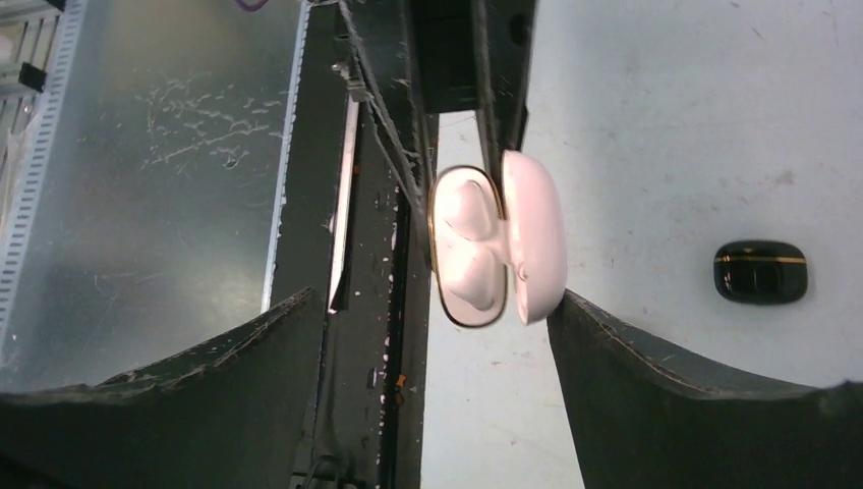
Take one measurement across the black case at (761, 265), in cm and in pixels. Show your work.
Actual size ≈ 4.3 cm
Edges: (761, 240), (761, 305)
Size in pixels = 305 - 240 = 65 px
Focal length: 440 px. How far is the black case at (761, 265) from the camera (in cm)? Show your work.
Distance = focal length × actual size / size in pixels = 440 × 4.3 / 65 = 29.1 cm
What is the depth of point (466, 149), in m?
0.390
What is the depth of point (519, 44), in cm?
14.0
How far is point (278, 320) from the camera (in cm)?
11.1
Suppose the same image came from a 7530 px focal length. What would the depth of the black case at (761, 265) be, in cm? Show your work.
Distance = focal length × actual size / size in pixels = 7530 × 4.3 / 65 = 498.1 cm
